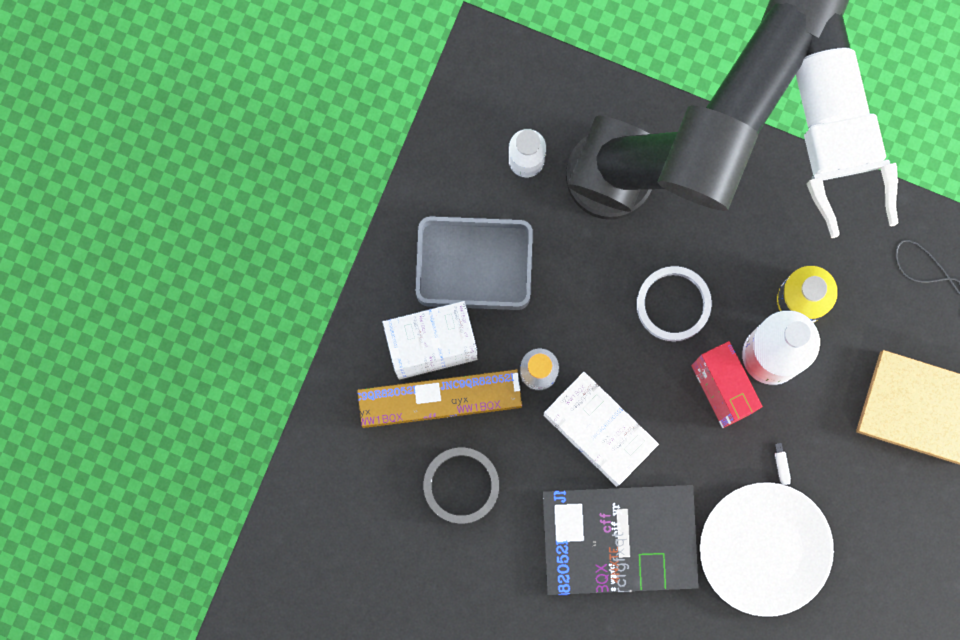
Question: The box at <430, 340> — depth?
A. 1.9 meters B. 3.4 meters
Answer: B. 3.4 meters

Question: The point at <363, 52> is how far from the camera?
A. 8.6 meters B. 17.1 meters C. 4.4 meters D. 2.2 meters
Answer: C. 4.4 meters

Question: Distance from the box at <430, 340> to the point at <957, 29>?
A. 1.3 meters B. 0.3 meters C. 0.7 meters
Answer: A. 1.3 meters

